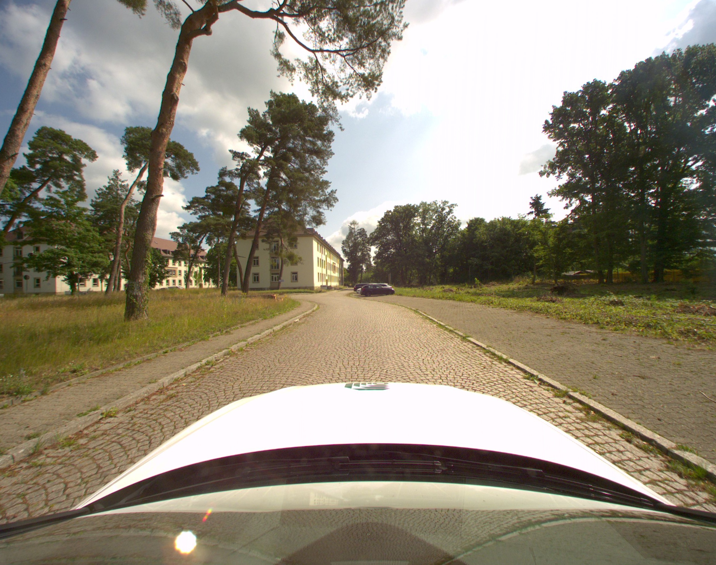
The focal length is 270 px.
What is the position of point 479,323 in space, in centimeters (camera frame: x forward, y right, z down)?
(981, 427, 153)

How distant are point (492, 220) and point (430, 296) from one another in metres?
48.0

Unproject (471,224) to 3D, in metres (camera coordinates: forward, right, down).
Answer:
(76.15, 30.91, -15.88)

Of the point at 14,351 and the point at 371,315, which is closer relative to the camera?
the point at 14,351

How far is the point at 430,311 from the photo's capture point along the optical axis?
14.5 m

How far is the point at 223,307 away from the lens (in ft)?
40.4

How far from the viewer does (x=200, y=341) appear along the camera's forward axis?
24.0 ft

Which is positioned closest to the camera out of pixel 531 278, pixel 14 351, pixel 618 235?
pixel 14 351

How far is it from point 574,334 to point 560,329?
30.4 inches

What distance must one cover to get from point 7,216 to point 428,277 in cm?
7642

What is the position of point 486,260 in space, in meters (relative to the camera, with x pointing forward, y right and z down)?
(68.25, 31.53, -5.08)

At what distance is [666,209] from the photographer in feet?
111

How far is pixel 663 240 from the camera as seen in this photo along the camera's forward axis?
3213cm

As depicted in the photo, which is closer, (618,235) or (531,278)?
(618,235)

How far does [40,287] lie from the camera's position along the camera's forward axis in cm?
5864

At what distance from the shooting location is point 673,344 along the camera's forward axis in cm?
576

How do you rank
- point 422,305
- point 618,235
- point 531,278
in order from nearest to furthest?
point 422,305
point 618,235
point 531,278

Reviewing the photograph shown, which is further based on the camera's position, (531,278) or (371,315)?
(531,278)

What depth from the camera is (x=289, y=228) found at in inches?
1108

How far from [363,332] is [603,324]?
24.0ft

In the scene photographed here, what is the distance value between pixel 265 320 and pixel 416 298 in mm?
17232

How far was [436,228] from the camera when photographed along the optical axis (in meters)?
74.5

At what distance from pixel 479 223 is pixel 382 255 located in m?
28.1
